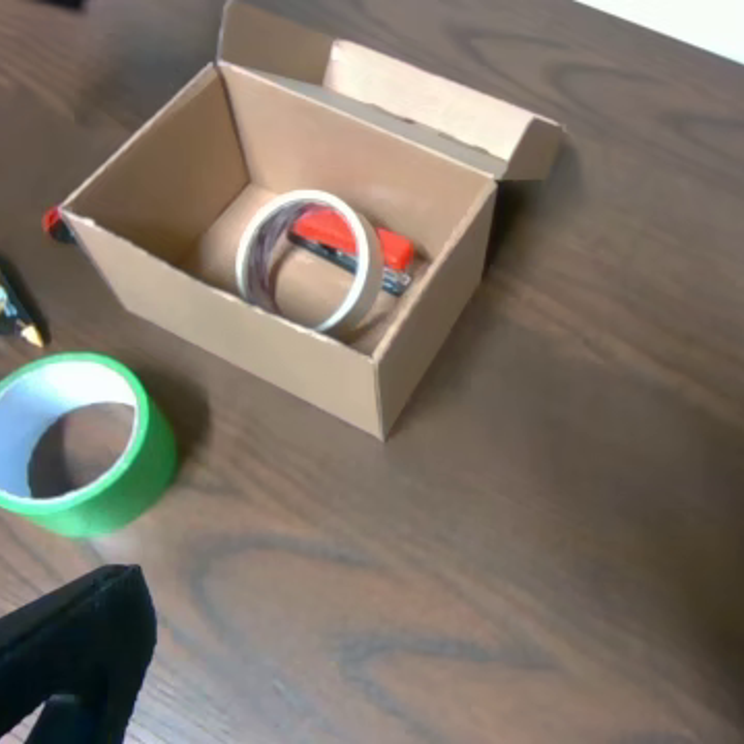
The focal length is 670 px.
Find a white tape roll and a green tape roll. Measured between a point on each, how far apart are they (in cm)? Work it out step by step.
White tape roll: at (362, 292), depth ≈ 39.0 cm
Green tape roll: at (60, 383), depth ≈ 37.0 cm
Gap across the image ≈ 17.3 cm
Depth gap = 39.0 − 37.0 = 2.0 cm
Straight-line distance = √(gap across the image² + depth gap²) = √(17.3² + 2.0²) = 17.4 cm
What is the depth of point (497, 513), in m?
0.385
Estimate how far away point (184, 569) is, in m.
0.360
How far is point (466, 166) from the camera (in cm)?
37.6
